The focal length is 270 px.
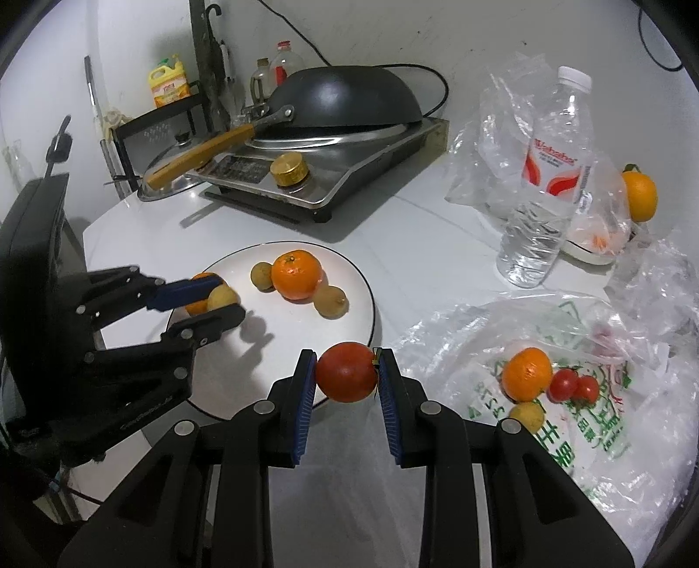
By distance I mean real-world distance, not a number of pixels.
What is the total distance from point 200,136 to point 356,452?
2.403 ft

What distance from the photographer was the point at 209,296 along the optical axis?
0.173 m

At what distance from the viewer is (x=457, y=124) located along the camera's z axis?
0.474m

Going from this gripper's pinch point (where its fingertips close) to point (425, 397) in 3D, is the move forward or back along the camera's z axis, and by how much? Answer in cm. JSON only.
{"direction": "back", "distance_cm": 4.2}

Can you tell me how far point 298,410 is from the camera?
79 mm

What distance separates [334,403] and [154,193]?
2.035 feet

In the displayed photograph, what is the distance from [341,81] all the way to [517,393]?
451mm

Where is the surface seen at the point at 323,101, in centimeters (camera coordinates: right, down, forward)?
(-3.2, -27.6, 33.4)

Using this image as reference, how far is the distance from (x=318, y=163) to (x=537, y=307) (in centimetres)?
26.8

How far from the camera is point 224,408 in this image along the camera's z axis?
15.7cm

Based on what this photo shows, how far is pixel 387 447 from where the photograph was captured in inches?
5.91

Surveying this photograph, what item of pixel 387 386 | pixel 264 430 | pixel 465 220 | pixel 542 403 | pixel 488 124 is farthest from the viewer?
pixel 465 220

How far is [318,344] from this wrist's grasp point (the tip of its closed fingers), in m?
0.082

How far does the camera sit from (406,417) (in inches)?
2.99

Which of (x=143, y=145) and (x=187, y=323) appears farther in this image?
(x=143, y=145)

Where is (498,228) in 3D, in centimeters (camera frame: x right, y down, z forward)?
(20.6, -7.7, 31.5)

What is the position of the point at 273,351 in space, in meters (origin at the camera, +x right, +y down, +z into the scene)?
(-0.058, 0.052, 0.205)

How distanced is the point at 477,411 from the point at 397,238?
20.7 cm

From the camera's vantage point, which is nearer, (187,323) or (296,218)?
(187,323)

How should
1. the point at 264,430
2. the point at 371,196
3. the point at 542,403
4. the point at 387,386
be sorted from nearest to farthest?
the point at 264,430 < the point at 387,386 < the point at 542,403 < the point at 371,196

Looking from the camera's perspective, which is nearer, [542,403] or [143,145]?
[542,403]

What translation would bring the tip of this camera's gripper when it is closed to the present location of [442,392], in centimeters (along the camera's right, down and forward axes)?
(6.4, 3.6, 3.5)

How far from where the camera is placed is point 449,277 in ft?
0.849

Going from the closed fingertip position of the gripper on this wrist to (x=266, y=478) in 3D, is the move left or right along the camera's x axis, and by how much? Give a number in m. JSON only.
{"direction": "left", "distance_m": 0.022}

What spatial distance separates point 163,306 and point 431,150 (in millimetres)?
578

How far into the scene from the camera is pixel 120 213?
0.462 meters

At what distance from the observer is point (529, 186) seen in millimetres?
184
